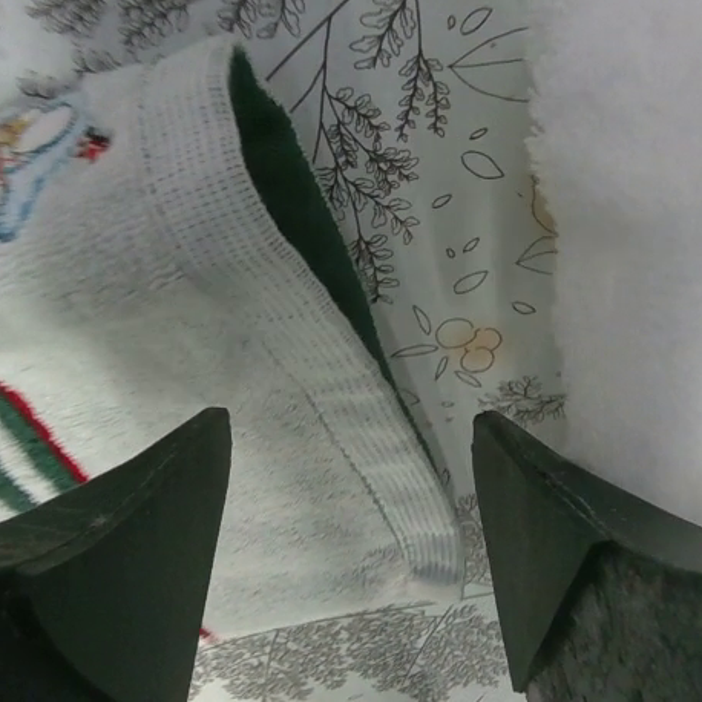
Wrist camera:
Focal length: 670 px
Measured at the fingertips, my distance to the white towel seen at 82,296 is 62 mm.
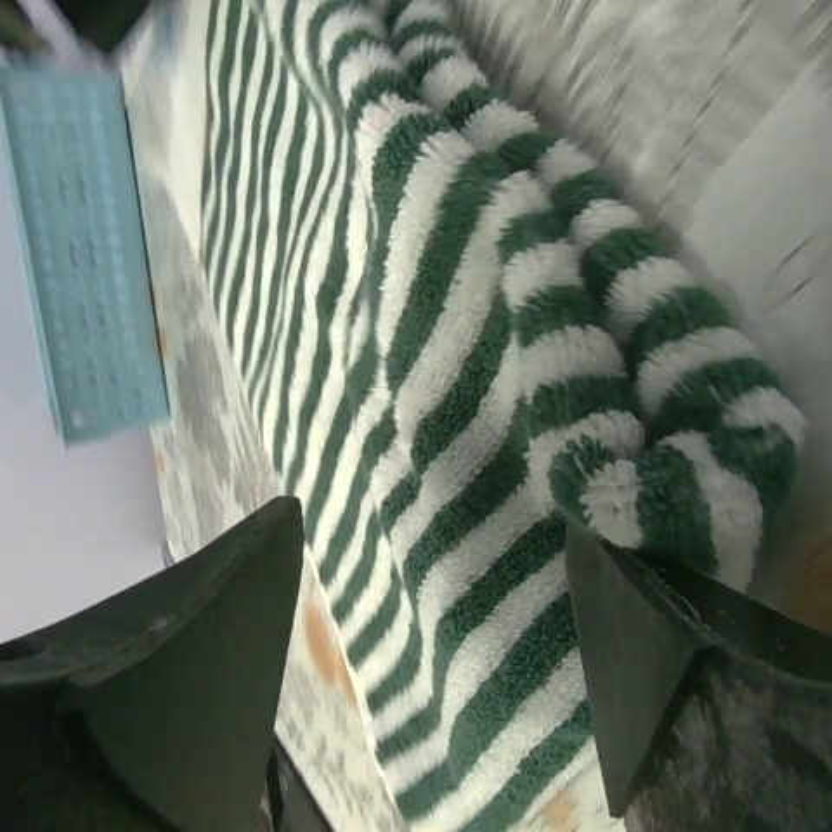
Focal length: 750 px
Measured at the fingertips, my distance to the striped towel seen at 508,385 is 29 mm.
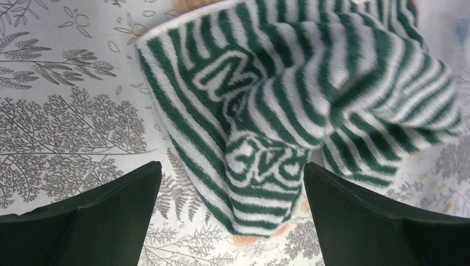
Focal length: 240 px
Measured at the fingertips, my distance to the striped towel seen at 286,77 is 70 mm.
